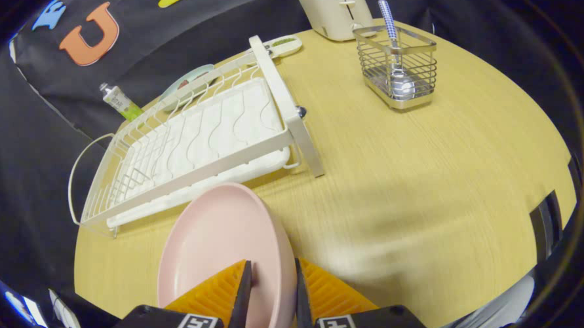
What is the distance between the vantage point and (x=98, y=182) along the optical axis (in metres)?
0.26

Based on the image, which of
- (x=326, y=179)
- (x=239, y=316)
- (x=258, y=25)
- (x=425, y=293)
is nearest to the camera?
(x=239, y=316)

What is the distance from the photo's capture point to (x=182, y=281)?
16.9 cm

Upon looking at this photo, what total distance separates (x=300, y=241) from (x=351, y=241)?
0.05 meters

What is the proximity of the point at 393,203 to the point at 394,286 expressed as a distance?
3.39 inches

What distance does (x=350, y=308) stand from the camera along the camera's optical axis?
0.07 metres

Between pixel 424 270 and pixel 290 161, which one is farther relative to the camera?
pixel 290 161

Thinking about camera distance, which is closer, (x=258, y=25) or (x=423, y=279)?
(x=423, y=279)

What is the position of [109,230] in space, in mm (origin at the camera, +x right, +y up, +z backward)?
(-370, -147, -286)

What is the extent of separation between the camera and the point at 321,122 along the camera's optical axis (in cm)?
27.4

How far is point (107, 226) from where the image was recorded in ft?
0.98

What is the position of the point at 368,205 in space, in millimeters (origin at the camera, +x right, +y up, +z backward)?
(72, -43, -184)

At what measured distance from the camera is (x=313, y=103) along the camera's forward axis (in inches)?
12.04

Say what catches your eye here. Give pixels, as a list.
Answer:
- pink plate (219, 246)

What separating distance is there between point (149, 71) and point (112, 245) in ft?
2.49

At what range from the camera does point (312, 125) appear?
276 millimetres

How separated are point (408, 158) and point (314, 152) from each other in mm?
105

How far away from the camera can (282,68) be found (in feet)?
1.41
